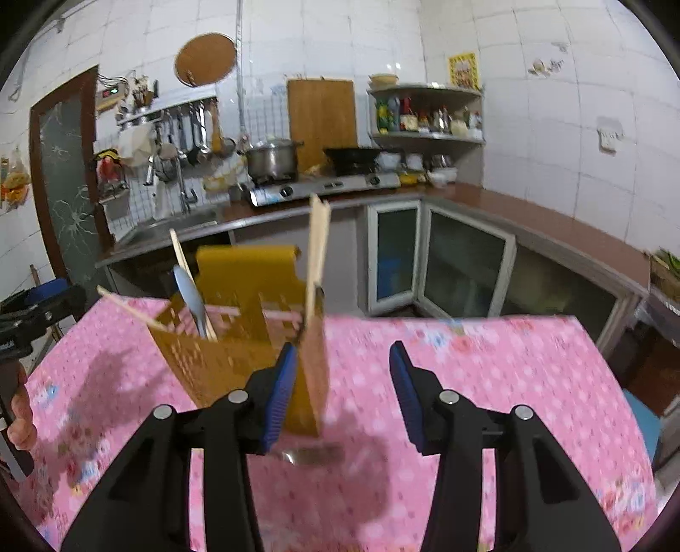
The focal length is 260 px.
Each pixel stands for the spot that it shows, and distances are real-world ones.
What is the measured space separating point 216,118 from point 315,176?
2.196 feet

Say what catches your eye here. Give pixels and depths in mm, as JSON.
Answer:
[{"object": "spoon", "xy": [189, 292], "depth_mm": 219}, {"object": "holder", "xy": [238, 352], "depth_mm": 175}, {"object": "chopstick", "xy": [316, 254], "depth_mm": 213}, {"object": "cloth", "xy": [488, 382], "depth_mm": 264}]

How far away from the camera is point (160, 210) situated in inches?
45.75

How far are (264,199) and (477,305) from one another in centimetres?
103.0

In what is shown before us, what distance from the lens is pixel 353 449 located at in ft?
0.692

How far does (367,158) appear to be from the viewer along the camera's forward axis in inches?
47.95

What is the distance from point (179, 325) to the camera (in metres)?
0.223

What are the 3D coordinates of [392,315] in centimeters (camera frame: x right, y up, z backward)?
(30.5, -21.3, -151.0)

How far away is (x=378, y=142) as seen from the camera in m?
1.554

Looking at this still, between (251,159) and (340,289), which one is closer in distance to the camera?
(251,159)

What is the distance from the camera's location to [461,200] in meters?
1.083

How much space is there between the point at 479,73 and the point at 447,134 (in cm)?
53.0

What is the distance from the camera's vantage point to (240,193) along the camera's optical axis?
1.274 metres

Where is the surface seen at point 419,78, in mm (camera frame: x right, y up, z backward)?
(587, 1505, -1472)

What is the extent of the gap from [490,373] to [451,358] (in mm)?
56

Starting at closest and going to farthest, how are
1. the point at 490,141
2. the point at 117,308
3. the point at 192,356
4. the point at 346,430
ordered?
1. the point at 192,356
2. the point at 346,430
3. the point at 117,308
4. the point at 490,141

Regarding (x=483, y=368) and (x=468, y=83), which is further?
(x=468, y=83)

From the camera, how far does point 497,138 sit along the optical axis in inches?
47.07
